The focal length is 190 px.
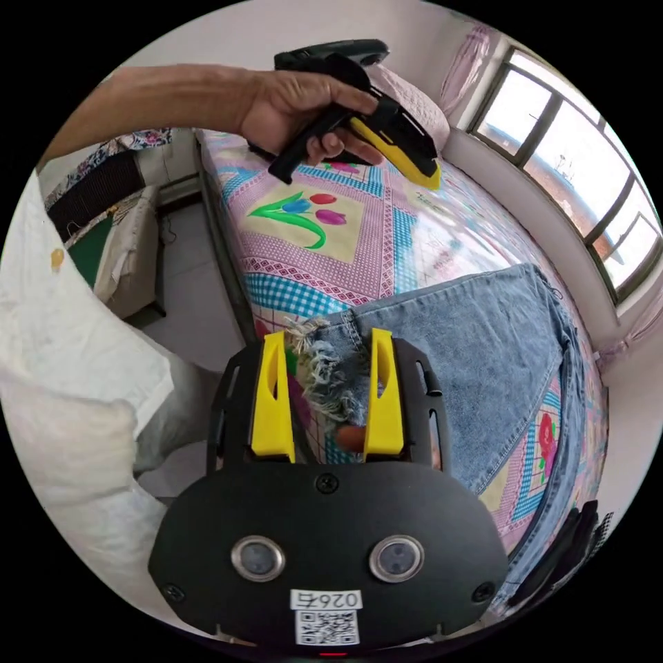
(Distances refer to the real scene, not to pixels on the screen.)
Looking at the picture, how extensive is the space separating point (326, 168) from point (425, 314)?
0.37 meters

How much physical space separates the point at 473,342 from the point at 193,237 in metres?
1.51

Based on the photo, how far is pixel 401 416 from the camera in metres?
0.07

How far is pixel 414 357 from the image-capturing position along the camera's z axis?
9.6cm

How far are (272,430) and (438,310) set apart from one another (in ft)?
0.71

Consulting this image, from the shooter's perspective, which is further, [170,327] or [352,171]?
[170,327]

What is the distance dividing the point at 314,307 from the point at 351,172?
378 mm

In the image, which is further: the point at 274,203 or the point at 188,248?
the point at 188,248

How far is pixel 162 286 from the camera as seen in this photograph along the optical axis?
0.81 m

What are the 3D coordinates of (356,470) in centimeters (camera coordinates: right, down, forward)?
(0.7, 3.9, 4.8)

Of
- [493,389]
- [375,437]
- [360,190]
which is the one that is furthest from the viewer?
[360,190]

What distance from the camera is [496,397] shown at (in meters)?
0.18

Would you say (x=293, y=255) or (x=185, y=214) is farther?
(x=185, y=214)

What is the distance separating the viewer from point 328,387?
141mm

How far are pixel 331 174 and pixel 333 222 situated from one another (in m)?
0.19

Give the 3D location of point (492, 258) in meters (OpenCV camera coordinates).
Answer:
(0.369, -0.177, 0.340)

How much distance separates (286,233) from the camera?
0.689 feet

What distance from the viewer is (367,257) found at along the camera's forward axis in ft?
0.72

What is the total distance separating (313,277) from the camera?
0.19 meters

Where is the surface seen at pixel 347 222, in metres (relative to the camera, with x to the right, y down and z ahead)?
(0.021, -0.158, 0.246)

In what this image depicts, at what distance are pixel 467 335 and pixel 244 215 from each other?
32.4 cm

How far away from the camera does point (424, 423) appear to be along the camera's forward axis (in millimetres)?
66

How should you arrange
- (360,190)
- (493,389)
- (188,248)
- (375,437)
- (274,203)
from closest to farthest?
1. (375,437)
2. (493,389)
3. (274,203)
4. (360,190)
5. (188,248)
